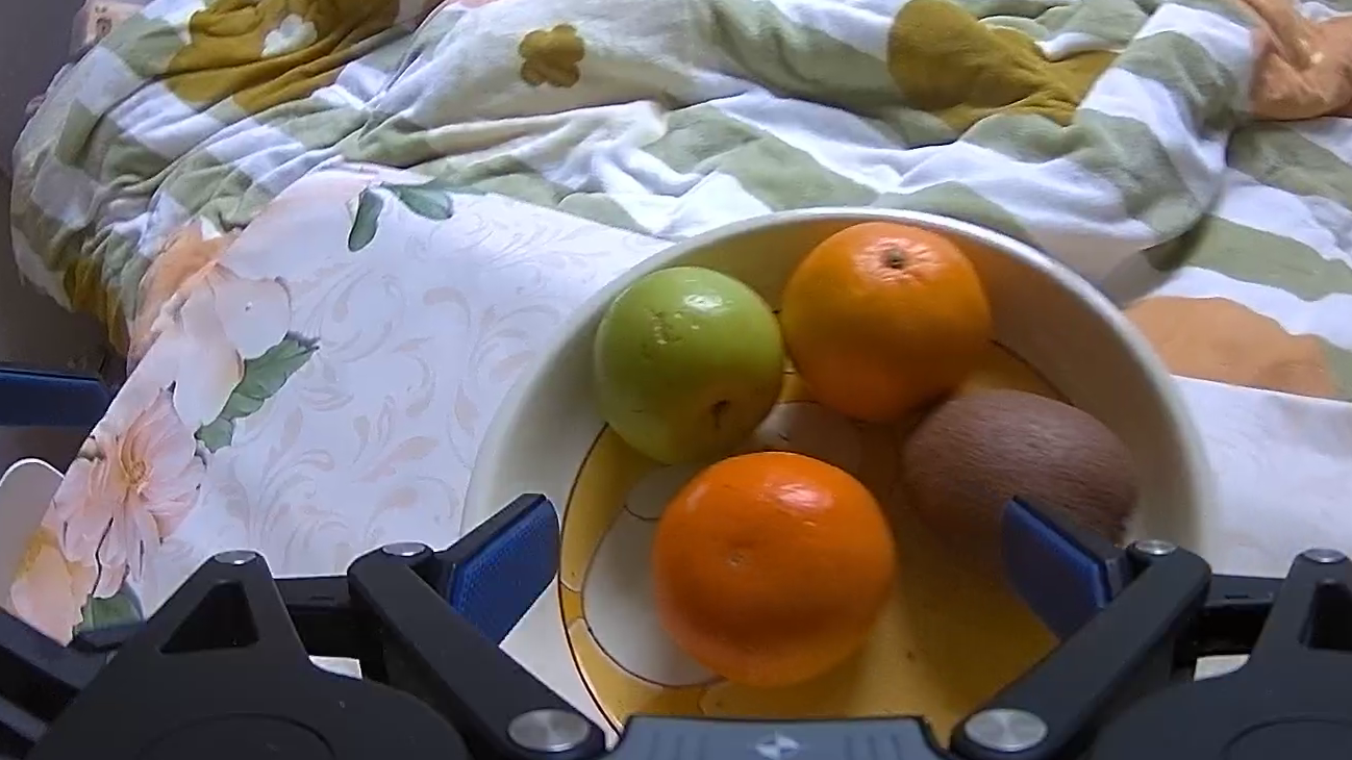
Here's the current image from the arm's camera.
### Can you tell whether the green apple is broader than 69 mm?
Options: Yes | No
No

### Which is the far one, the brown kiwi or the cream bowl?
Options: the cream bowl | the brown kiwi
the cream bowl

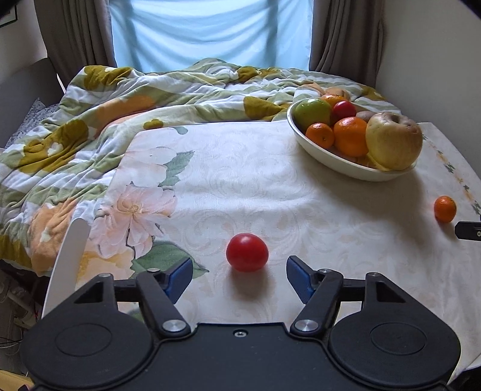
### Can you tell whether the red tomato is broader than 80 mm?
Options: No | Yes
No

